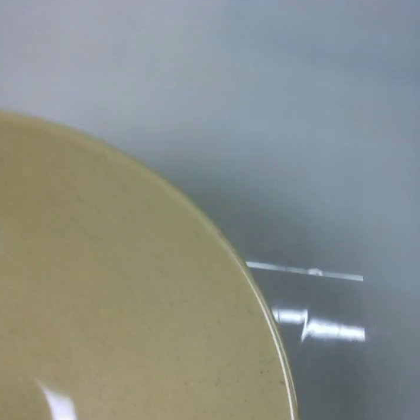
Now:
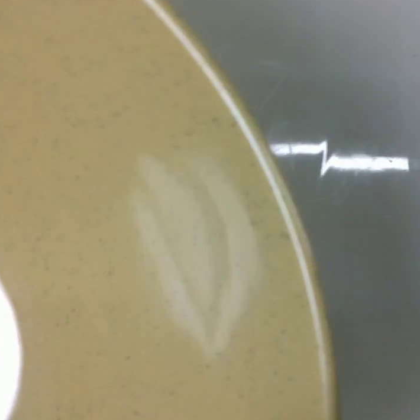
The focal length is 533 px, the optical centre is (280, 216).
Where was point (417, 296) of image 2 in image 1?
out of view
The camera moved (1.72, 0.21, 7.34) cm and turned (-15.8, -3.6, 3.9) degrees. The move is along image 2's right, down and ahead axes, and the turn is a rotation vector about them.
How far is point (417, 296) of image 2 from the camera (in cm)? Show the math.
Match in image 1: out of view, so can't triangulate
Estimated depth ~ 18.3 cm
